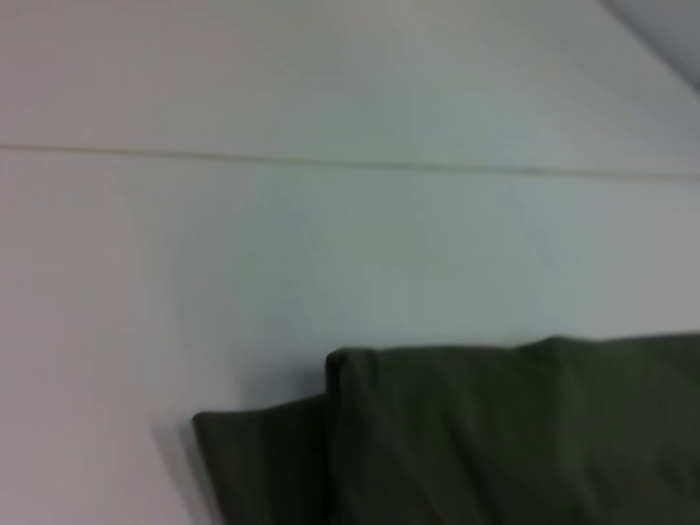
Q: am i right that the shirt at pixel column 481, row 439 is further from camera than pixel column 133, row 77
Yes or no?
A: No.
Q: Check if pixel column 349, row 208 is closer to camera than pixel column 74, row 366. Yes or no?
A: No.
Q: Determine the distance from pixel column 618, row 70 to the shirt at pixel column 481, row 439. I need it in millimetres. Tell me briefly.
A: Best guess: 672 mm.
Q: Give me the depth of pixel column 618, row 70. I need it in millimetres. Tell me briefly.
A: Maybe 830 mm.
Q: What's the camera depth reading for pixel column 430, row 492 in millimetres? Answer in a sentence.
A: I'd say 280 mm.
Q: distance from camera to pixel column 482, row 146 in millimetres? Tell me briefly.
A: 546 mm or so.
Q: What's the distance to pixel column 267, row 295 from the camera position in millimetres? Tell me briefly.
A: 337 mm, roughly.
